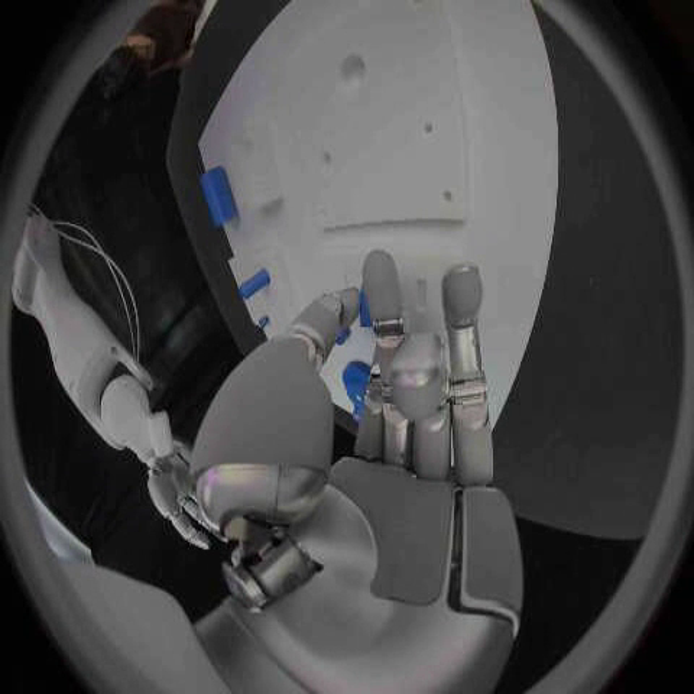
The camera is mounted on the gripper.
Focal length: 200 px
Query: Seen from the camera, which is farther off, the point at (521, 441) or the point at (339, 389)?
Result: The point at (339, 389)
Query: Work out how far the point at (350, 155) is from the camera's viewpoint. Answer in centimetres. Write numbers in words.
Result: Ten centimetres
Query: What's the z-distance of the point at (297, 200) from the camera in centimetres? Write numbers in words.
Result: Fourteen centimetres
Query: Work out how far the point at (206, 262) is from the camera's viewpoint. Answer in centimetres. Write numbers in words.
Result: Thirty-nine centimetres
